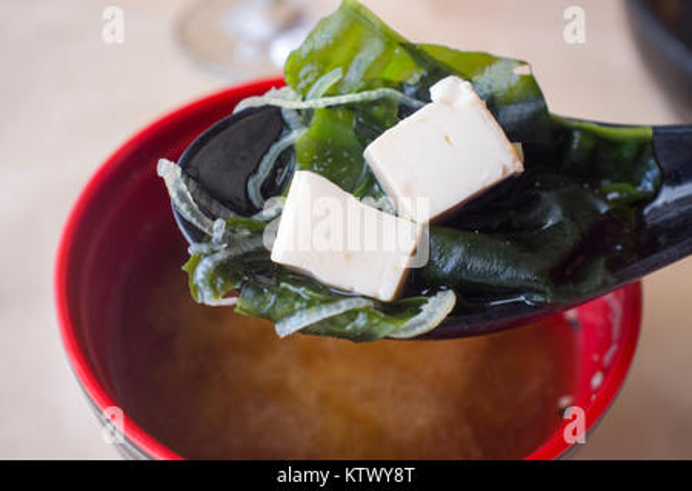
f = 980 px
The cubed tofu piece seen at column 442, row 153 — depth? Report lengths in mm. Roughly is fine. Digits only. 161
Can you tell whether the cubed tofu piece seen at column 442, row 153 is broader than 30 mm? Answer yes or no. no
